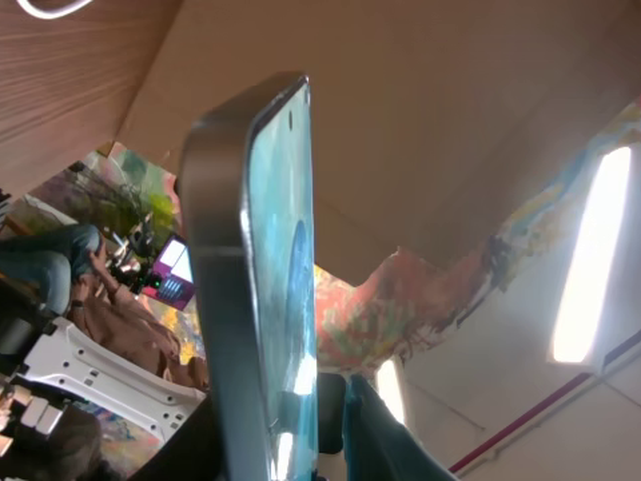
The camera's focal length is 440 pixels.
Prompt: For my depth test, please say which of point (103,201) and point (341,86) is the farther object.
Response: I think point (103,201).

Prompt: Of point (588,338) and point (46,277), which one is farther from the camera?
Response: Point (588,338) is the more distant one.

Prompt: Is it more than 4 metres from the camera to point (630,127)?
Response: Nope

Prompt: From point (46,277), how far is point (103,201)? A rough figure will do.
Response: Roughly 1.0 metres.

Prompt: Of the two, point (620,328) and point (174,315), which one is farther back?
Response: Point (174,315) is deeper.

